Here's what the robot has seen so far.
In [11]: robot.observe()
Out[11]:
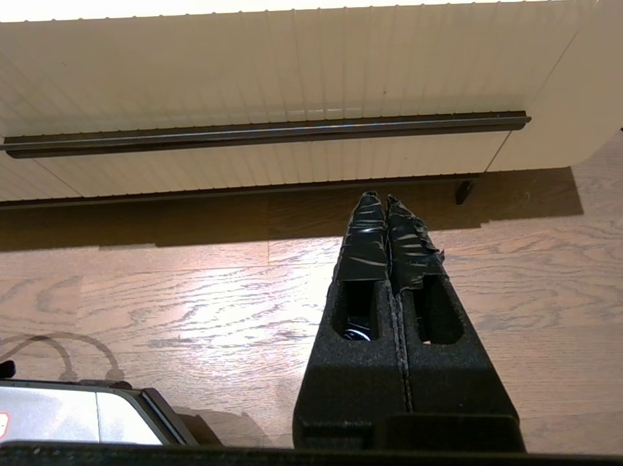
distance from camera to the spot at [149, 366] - 67.4 cm.
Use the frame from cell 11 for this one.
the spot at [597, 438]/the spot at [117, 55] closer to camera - The spot at [117, 55].
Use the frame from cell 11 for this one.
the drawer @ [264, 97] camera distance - 43.5 cm.
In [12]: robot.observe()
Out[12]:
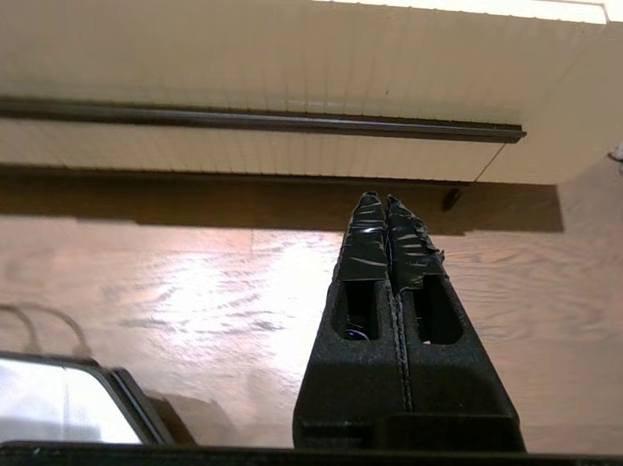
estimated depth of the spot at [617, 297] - 68.2 cm.
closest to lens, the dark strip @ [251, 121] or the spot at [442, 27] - The spot at [442, 27].
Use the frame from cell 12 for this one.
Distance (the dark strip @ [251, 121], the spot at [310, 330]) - 34.9 cm.
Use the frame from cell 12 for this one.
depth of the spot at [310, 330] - 67.2 cm.
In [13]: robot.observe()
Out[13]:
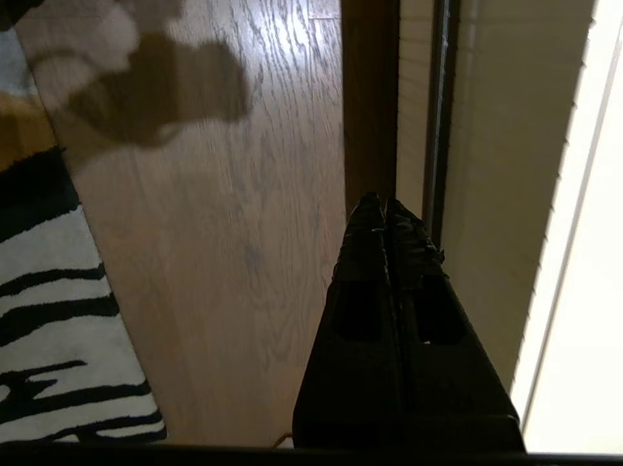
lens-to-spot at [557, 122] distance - 23.1 cm.
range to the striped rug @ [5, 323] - 69.3 cm.
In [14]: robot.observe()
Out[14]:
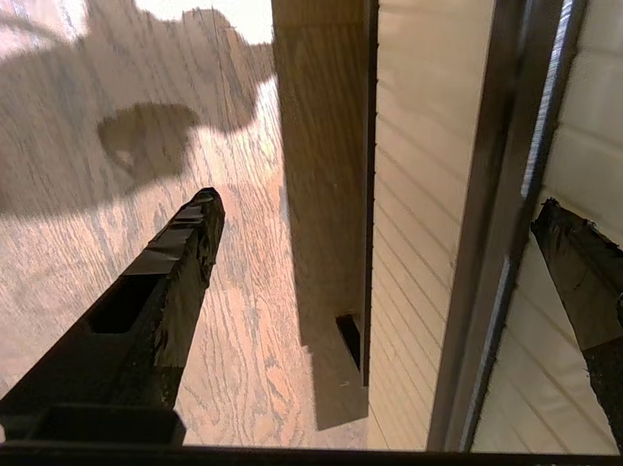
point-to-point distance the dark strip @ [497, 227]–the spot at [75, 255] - 38.6 cm.
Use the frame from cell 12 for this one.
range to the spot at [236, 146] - 55.0 cm.
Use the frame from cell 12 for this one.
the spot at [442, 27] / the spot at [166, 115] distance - 30.0 cm.
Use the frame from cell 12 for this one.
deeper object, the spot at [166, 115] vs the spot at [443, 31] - The spot at [166, 115].
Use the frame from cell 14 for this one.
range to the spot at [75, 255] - 40.4 cm.
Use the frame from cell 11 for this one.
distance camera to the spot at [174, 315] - 70.1 cm.
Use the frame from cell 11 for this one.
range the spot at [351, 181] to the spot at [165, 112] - 30.2 cm.
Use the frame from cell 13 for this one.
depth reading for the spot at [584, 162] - 23.5 cm.
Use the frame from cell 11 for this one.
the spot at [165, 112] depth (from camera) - 45.7 cm.
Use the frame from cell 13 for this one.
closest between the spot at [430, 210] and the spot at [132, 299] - The spot at [430, 210].
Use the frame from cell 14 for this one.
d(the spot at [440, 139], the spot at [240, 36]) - 22.5 cm.
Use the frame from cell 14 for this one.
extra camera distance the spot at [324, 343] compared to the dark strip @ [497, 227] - 40.4 cm.
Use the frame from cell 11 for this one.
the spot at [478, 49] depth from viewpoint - 37.1 cm.
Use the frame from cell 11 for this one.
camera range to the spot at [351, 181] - 66.0 cm.
